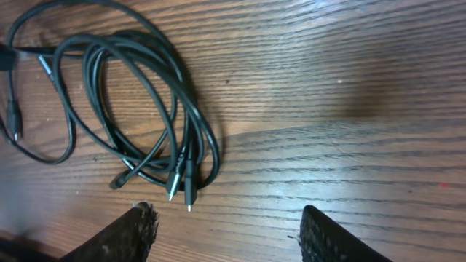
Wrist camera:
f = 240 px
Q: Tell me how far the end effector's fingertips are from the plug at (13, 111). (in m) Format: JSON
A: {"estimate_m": 0.268}
